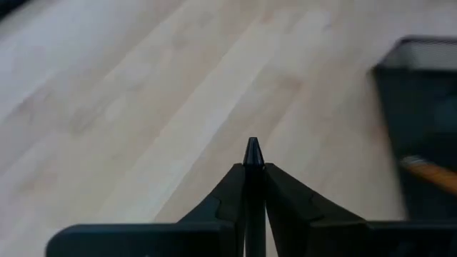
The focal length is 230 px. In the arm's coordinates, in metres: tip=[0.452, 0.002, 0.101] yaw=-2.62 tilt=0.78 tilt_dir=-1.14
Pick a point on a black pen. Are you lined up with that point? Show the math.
Black pen: pixel (253, 153)
Spot straight below the gripper: (251, 170)
Offset right in the image ~ 0.000 m
Offset up in the image ~ 0.006 m
Image right, in the arm's axes = (cos(yaw), sin(yaw)) = (cos(-2.62), sin(-2.62)) = (-0.867, -0.498)
Image up, in the arm's axes = (-sin(yaw), cos(yaw)) = (0.498, -0.867)
Move = offset right * image right + offset up * image up = 0.000 * (-0.867, -0.498) + 0.006 * (0.498, -0.867) = (0.003, -0.005) m
Target = tip + move = (0.452, 0.002) + (0.003, -0.005) = (0.455, -0.003) m
Distance to move = sqrt(0.003**2 + (-0.005)**2) = 0.006 m
Lined up (within 0.02 m)? 0.006 < 0.02, so yes
